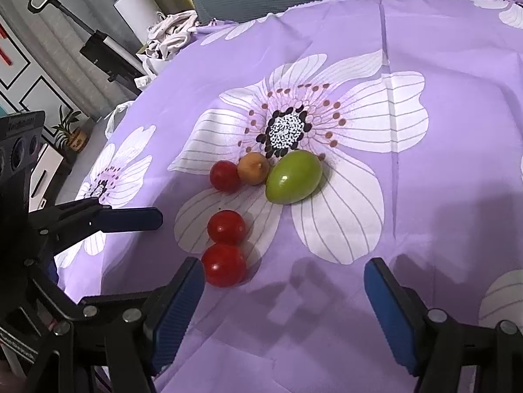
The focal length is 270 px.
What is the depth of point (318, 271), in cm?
16.4
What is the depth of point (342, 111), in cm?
20.8
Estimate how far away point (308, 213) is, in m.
0.191
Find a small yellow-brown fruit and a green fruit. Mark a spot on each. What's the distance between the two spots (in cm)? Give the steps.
Small yellow-brown fruit: at (253, 168), depth ≈ 21.3 cm
Green fruit: at (293, 176), depth ≈ 18.3 cm
Offset across the image ≈ 3.2 cm
Depth offset = 21.3 − 18.3 = 3.0 cm
Distance = √(offset across the image² + depth offset²) = √(3.2² + 3.0²) = 4.4 cm
